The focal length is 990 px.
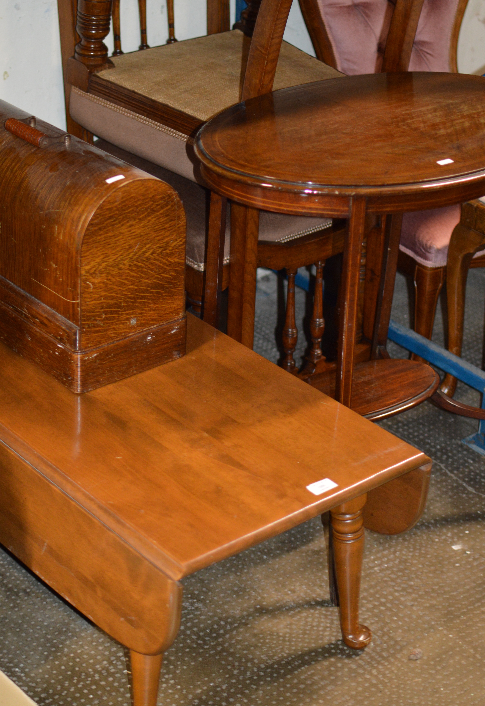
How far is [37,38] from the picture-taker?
94.5 inches

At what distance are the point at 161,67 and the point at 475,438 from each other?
1.18 meters

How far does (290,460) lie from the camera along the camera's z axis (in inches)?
61.6

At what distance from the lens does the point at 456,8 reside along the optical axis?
2.75 metres

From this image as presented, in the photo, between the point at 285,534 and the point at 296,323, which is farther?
the point at 296,323

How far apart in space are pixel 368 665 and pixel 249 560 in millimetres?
360

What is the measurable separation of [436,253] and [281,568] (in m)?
0.87

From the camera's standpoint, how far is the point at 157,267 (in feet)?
5.54

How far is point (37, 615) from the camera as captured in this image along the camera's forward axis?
192 centimetres

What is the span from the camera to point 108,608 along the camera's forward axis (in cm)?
147

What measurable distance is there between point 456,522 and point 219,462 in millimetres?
861

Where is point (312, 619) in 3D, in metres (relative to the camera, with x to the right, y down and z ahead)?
(0.13, 0.52, 1.93)

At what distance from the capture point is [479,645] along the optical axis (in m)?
1.88

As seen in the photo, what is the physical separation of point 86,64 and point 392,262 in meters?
0.85

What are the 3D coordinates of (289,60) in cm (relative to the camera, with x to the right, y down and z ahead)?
(11, -71, 239)

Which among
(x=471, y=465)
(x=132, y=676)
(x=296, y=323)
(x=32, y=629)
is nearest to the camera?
(x=132, y=676)

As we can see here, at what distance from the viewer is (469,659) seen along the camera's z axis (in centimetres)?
185

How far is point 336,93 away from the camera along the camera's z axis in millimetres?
1906

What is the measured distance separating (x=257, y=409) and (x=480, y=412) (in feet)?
2.46

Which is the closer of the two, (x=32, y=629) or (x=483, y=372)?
(x=32, y=629)

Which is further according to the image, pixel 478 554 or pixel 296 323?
pixel 296 323

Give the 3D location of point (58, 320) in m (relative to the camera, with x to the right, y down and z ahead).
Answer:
(-0.31, -0.06, 1.67)

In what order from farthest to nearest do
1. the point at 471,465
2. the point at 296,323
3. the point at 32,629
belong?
the point at 296,323 > the point at 471,465 > the point at 32,629
